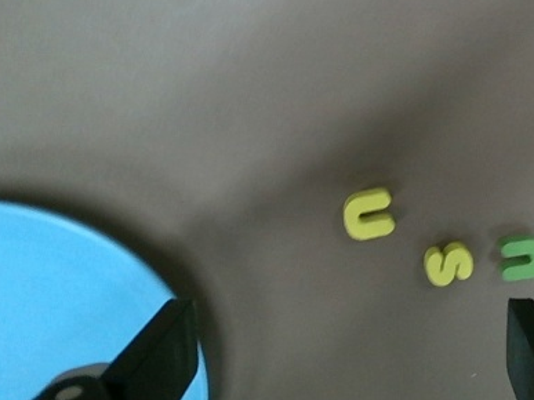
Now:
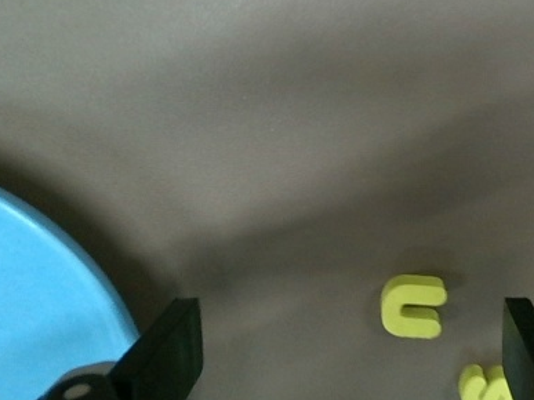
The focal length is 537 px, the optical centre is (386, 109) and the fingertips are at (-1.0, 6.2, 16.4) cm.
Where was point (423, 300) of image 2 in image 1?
[374, 206]
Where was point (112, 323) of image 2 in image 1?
[153, 292]
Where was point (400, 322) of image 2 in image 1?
[361, 227]
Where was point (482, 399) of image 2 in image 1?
[442, 270]
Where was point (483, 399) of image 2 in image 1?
[443, 269]
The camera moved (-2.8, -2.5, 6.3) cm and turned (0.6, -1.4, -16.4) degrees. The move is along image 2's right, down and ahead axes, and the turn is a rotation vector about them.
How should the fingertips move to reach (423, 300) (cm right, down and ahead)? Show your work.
Match in image 1: (374, 206)
Lens distortion: small
Corrected for the turn = (374, 206) rotated by (-0.6, 1.4, 16.4) degrees = (359, 206)
Shift in y = 206 − 300 = -94 px
Pixels from centre = 206 − 109 = 97 px
Depth = (focal length × move down − pixels from centre × move ahead) / shift = (537 × (-2.5) − 97 × 6.3) / (-94) = (-1342.5 − 611.1) / (-94) = -1953.6 / (-94) = 20.8 cm
Right of the camera = (x − centre x) × depth / focal length = (423 − 386) × 20.8 / 537 = 1.4 cm
Down from the camera = (y − centre y) × depth / focal length = (300 − 109) × 20.8 / 537 = 7.4 cm
Offset = (right, down, depth) − fingertips = (1.4, 7.4, 20.8) − (-1.0, 6.2, 16.4) = (2.4, 1.2, 4.4) cm
Would closing now pinch that exact spot? no
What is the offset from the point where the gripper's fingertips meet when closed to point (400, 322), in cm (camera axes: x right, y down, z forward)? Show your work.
Match in image 1: (361, 227)
Lens distortion: small
Corrected for the turn = (361, 227) rotated by (-0.6, 1.4, 16.4) degrees = (341, 223)
Shift in y = 223 − 322 = -99 px
Pixels from centre = 223 − 109 = 114 px
Depth = (focal length × move down − pixels from centre × move ahead) / shift = (537 × (-2.5) − 114 × 6.3) / (-99) = (-1342.5 − 718.2) / (-99) = -2060.7 / (-99) = 20.8 cm
Right of the camera = (x − centre x) × depth / focal length = (400 − 386) × 20.8 / 537 = 0.5 cm
Down from the camera = (y − centre y) × depth / focal length = (322 − 109) × 20.8 / 537 = 8.3 cm
Offset = (right, down, depth) − fingertips = (0.5, 8.3, 20.8) − (-1.0, 6.2, 16.4) = (1.5, 2.1, 4.4) cm
Would closing now pinch that exact spot? no
